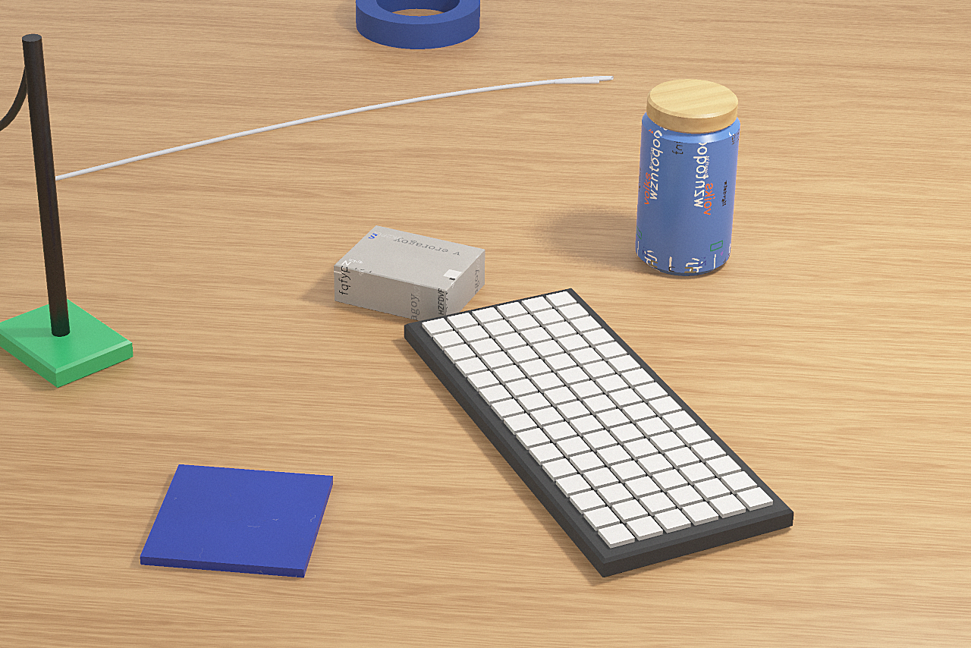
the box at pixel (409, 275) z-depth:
1.55 meters
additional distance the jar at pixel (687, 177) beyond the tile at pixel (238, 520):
0.24 meters
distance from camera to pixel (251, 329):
1.54 meters
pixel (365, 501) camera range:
1.36 meters
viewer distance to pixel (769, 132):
1.83 meters
